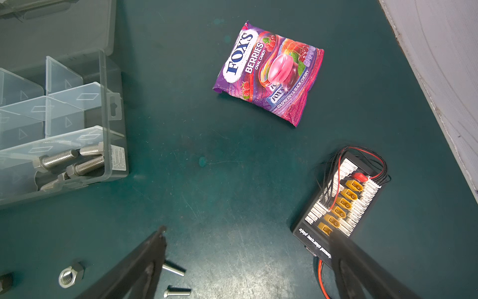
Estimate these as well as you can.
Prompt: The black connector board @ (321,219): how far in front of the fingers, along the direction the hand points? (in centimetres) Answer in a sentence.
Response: The fingertips would come level with the black connector board after a forward move of 10cm.

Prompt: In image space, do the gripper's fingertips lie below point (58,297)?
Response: No.

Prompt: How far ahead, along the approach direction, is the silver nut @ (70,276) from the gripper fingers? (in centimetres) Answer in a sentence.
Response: The axial distance from the jaws to the silver nut @ (70,276) is 8cm.

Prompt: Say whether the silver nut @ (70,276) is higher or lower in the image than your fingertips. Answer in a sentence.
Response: The silver nut @ (70,276) is lower in the image.

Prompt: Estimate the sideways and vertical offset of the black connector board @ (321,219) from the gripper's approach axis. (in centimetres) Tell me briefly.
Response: It's 10cm right and 10cm down.

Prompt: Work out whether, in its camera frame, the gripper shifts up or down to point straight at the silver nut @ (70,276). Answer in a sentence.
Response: For pointing at the silver nut @ (70,276), the required shift in the wrist image is down.

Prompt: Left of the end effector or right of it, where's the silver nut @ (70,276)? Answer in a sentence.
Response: To reach the silver nut @ (70,276), the hand has to go left.

